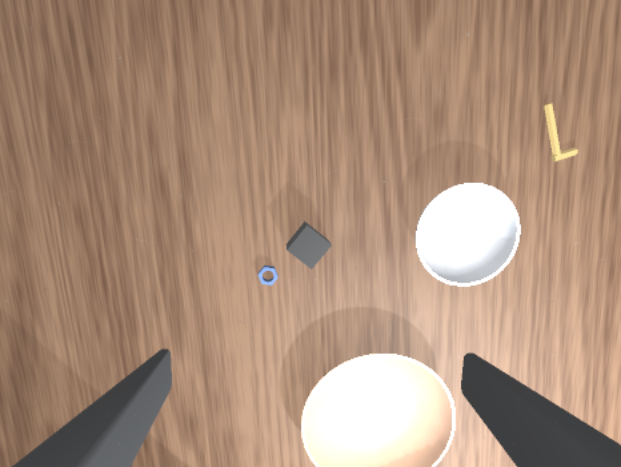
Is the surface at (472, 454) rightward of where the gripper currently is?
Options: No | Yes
Yes
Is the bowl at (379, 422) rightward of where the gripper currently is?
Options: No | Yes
Yes
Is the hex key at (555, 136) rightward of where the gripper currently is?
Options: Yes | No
Yes
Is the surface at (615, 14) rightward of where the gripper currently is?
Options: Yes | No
Yes
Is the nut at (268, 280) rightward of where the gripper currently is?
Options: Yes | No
No
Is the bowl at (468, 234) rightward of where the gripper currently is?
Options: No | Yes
Yes
